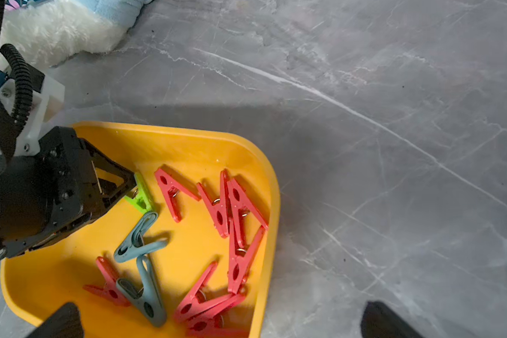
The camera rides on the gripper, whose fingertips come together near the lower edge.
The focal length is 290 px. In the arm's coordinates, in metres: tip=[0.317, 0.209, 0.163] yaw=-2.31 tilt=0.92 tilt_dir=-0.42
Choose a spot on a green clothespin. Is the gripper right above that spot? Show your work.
Green clothespin: at (143, 199)
Where the gripper would land: (290, 298)
Error right in the picture ≈ -0.138 m
Error up in the picture ≈ 0.082 m
Picture right, in the arm's axes = (cos(yaw), sin(yaw)) = (cos(-2.31), sin(-2.31)) = (-0.674, -0.739)
Picture up, in the arm's axes = (-sin(yaw), cos(yaw)) = (0.739, -0.674)
Move = error right * picture right + error up * picture up = -0.138 * (-0.674, -0.739) + 0.082 * (0.739, -0.674) = (0.154, 0.047) m
Target = tip + move = (0.317, 0.209) + (0.154, 0.047) = (0.471, 0.256) m
Length of the move = sqrt(0.154^2 + 0.047^2) = 0.161 m
Lined up (within 0.02 m)? 0.161 >= 0.02, so no
